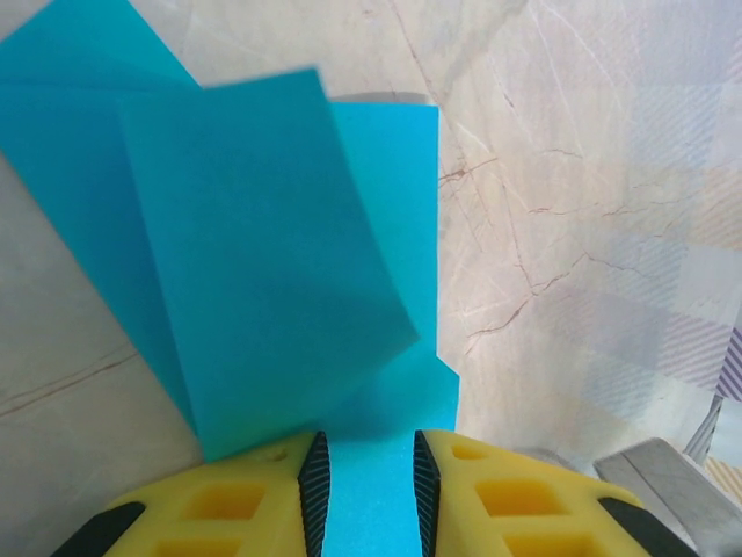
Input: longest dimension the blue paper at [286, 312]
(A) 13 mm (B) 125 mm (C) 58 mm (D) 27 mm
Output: C
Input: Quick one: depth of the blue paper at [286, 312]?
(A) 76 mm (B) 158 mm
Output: A
